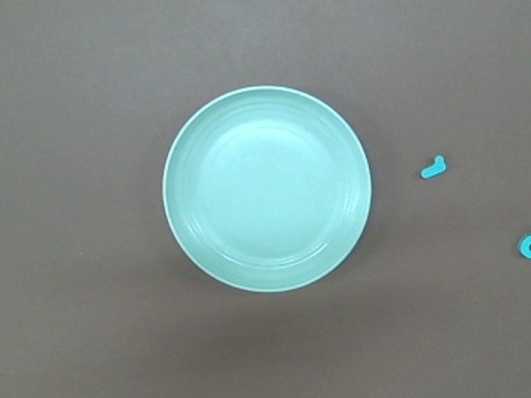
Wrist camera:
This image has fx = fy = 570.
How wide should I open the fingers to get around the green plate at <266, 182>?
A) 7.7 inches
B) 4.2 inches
A
